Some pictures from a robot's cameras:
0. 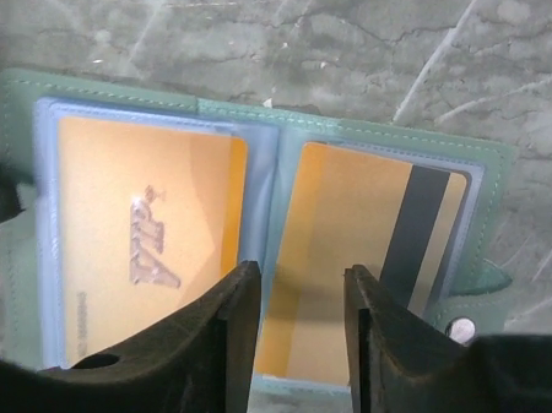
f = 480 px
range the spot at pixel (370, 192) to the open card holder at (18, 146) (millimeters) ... 113
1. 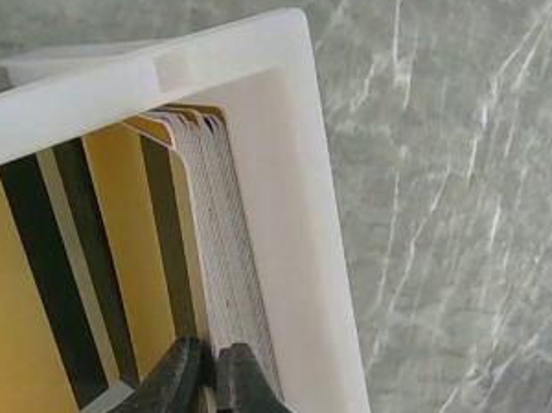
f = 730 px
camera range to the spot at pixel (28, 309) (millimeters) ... 192
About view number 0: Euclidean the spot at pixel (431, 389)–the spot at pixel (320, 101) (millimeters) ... 119
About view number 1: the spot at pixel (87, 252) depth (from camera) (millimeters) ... 200
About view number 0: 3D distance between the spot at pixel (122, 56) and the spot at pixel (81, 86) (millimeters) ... 15
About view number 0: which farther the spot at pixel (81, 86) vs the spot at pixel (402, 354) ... spot at pixel (81, 86)
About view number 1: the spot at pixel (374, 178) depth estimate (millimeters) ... 290
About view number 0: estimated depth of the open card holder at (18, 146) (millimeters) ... 158
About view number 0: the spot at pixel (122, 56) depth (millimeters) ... 149
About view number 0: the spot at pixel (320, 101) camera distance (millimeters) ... 151
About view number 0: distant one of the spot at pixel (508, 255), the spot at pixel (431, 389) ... spot at pixel (508, 255)
